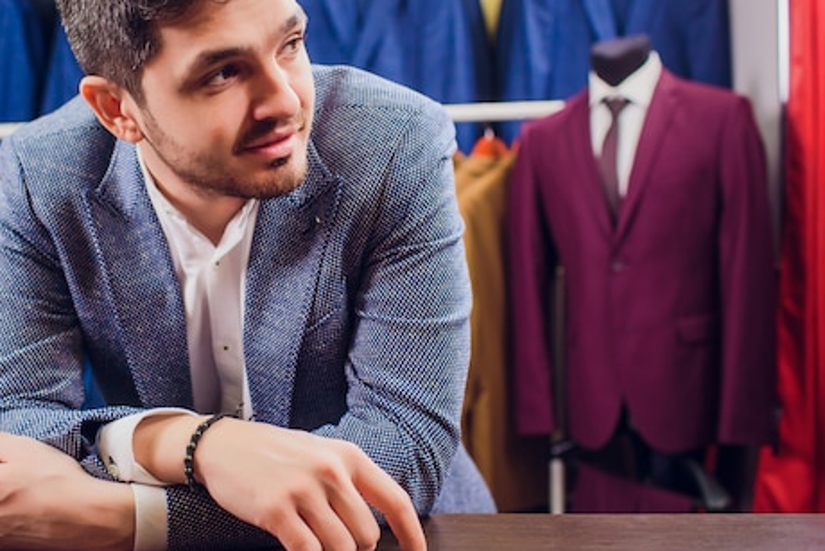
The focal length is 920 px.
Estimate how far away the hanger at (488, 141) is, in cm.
234.2
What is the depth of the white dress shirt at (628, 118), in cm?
210.2
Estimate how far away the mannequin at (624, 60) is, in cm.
209.8
